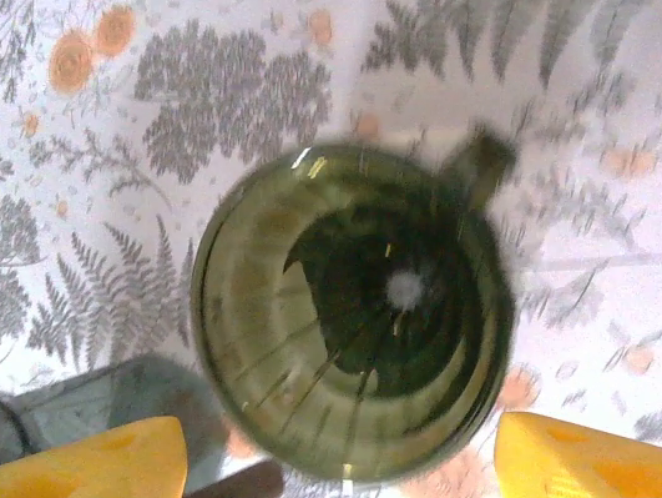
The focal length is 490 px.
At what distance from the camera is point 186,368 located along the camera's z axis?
27.4 cm

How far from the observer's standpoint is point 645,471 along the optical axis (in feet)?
0.23

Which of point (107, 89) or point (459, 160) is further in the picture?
point (107, 89)

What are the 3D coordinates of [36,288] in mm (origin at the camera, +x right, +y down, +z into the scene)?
(-199, 27, 328)

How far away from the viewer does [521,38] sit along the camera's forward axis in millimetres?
203

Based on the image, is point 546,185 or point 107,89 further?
point 107,89

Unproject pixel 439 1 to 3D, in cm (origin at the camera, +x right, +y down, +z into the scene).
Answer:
(4.9, -11.1, 21.7)

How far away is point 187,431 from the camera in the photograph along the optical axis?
27.4 cm

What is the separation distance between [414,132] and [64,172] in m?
0.23

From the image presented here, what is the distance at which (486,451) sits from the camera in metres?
0.21

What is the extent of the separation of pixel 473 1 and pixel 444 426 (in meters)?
0.18

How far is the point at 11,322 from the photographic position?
338 millimetres

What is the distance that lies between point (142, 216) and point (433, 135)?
17.5 centimetres

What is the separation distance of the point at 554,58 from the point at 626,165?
5.3cm

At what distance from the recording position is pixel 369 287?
0.661 feet

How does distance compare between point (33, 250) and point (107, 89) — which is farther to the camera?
point (33, 250)

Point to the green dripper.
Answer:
[355,327]

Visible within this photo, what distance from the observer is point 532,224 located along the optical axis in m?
0.20
